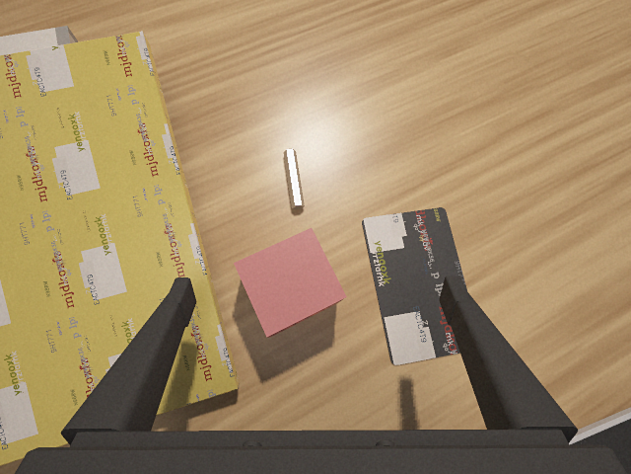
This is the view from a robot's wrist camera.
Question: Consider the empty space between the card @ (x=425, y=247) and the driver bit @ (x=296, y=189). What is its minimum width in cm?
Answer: about 3.6 centimetres

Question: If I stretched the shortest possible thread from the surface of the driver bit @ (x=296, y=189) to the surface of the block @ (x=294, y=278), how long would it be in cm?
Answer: about 2.2 centimetres

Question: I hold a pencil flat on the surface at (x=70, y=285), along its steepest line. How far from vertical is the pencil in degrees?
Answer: about 78 deg

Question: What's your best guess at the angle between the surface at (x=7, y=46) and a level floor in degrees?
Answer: about 0 deg

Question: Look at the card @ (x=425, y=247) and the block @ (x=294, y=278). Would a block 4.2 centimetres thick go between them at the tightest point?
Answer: no

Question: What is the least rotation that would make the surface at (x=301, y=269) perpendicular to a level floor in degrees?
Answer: about 90 deg

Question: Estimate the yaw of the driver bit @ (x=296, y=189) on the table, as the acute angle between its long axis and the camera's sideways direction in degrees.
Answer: about 81 deg

